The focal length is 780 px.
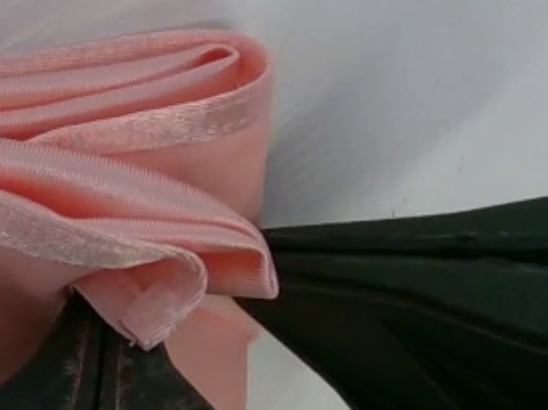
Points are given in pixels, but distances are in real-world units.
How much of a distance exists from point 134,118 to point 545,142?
0.152 metres

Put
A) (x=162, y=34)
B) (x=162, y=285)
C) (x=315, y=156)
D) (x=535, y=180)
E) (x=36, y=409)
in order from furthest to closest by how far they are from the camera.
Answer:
1. (x=535, y=180)
2. (x=315, y=156)
3. (x=162, y=34)
4. (x=162, y=285)
5. (x=36, y=409)

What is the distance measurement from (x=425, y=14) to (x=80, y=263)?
0.110 meters

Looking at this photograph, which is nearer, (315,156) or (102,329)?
(102,329)

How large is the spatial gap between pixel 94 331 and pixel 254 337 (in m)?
0.065

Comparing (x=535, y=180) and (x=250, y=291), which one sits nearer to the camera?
(x=250, y=291)

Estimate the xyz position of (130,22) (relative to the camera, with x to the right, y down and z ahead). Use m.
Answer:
(-0.025, -0.032, 0.135)

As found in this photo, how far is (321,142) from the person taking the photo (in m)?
0.178

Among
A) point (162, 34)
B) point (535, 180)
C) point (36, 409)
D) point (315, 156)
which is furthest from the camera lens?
point (535, 180)

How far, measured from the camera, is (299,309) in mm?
144

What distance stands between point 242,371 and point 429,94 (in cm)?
8.0

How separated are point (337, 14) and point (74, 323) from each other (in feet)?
0.286

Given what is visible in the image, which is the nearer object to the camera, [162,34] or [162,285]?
[162,285]

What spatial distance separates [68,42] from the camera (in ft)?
0.420

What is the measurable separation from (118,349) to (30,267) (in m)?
0.020

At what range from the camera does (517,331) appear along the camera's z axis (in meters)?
0.114

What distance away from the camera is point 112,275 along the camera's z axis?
0.385 feet

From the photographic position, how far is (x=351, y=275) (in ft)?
0.447

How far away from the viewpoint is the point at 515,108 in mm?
224

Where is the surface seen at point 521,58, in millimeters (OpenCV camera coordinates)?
(63, -38, 217)

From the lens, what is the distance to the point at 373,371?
142 millimetres

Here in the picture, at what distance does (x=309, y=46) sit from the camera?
0.541 ft

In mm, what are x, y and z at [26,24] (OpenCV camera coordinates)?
(-40, -29, 122)
